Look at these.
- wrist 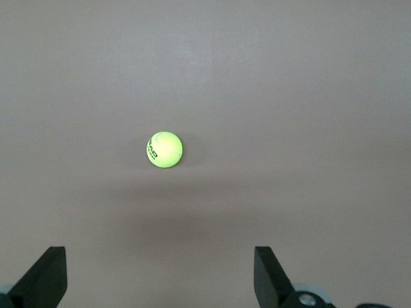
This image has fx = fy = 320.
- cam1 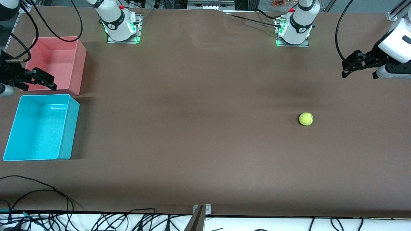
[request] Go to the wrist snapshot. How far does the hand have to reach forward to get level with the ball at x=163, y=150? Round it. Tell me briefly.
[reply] 16 inches forward.
